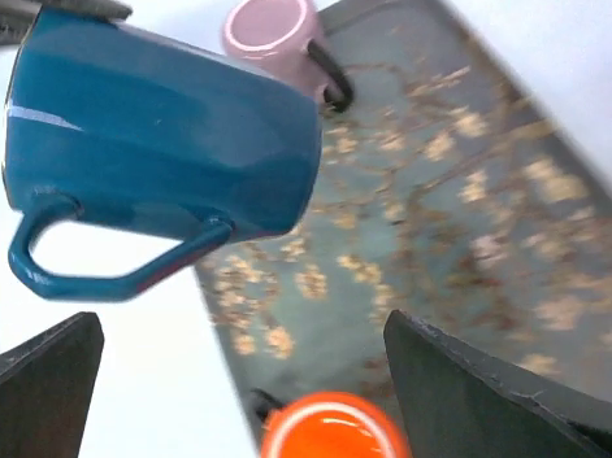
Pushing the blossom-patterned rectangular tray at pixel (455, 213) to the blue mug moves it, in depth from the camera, closer
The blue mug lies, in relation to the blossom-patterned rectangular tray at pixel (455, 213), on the left side of it in the image.
